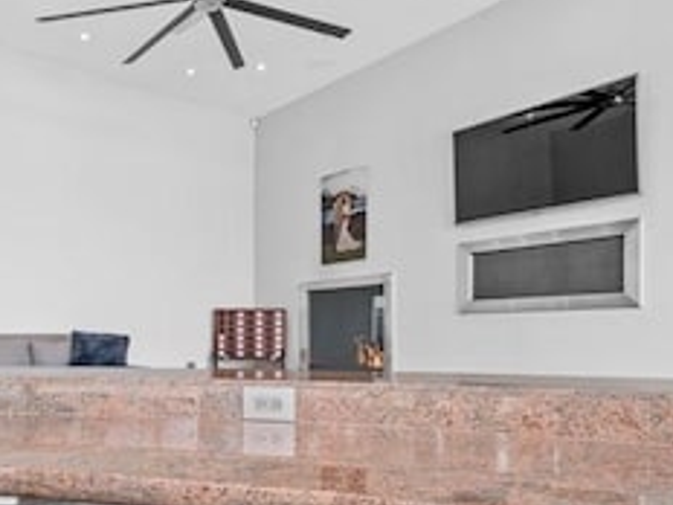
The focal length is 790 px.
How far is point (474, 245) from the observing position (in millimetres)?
5124

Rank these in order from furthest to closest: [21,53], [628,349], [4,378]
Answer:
[21,53], [628,349], [4,378]

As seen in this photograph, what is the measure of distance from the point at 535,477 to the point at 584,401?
39 centimetres

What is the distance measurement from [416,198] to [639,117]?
1513mm

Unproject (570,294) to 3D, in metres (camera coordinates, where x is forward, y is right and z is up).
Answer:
(4.59, 1.17, -0.25)

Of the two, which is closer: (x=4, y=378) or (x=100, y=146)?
(x=4, y=378)

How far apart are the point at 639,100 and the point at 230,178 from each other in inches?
133

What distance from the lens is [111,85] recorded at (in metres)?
6.17

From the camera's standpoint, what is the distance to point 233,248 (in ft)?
22.3

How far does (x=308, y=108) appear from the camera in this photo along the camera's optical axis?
254 inches

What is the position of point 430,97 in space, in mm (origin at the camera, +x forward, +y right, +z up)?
(5516, 533, 973)

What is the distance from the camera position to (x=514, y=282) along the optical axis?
192 inches

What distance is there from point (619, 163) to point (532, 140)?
1.77 ft

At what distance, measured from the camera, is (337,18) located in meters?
5.05

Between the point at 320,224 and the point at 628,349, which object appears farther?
the point at 320,224

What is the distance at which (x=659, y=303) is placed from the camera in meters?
4.20

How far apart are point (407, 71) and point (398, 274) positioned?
4.44 ft

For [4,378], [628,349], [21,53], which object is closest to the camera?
[4,378]

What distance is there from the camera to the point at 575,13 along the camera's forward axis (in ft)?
15.5

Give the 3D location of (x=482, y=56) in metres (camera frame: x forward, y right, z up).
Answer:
(5.21, 0.79, 1.14)

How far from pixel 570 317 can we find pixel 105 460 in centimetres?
383

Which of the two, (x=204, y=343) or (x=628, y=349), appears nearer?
(x=628, y=349)

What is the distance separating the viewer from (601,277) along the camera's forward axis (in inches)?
176
